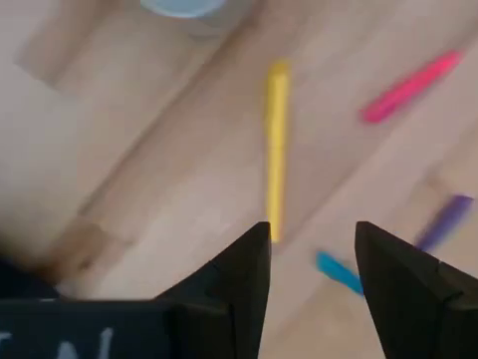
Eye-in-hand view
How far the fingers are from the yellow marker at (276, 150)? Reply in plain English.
Straight-line range from the fingertips to the yellow marker at (276, 150): 0.140 metres.
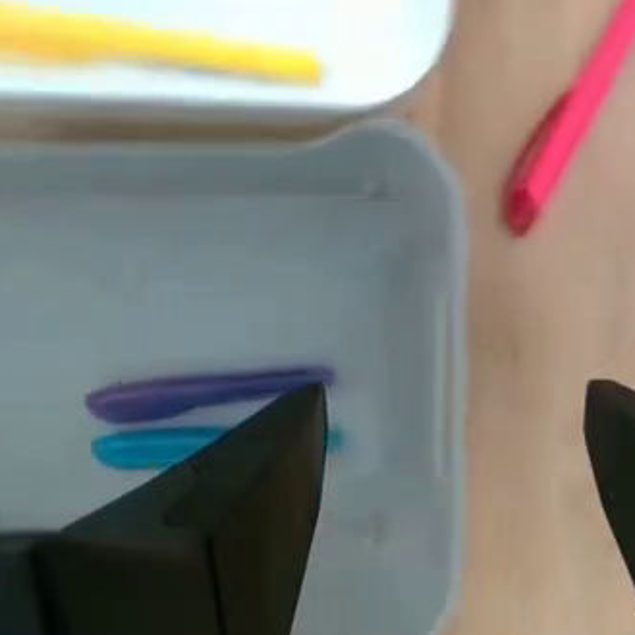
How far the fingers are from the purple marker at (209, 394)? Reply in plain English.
Straight-line range from the fingertips to the purple marker at (209, 394): 0.146 metres.
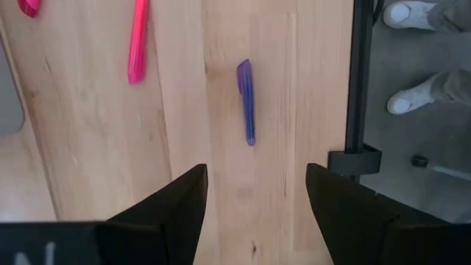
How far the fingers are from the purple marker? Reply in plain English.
Straight-line range from the fingertips to the purple marker: 0.147 metres.
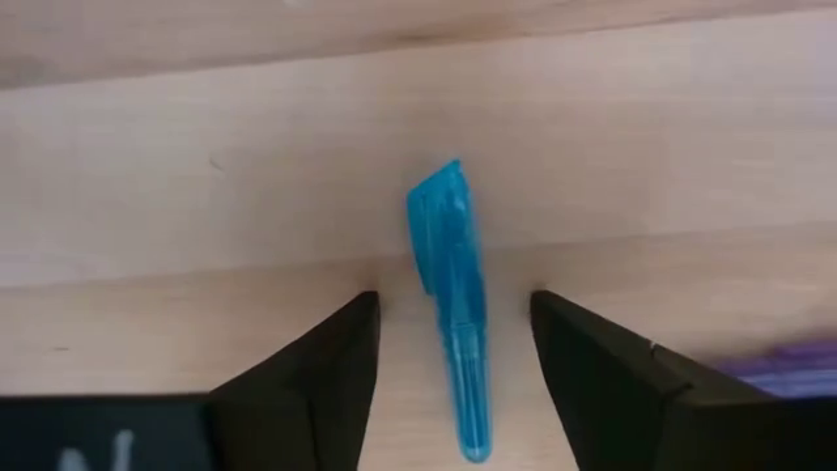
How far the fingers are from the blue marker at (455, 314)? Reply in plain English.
Straight-line range from the fingertips to the blue marker at (455, 314): 0.008 metres.
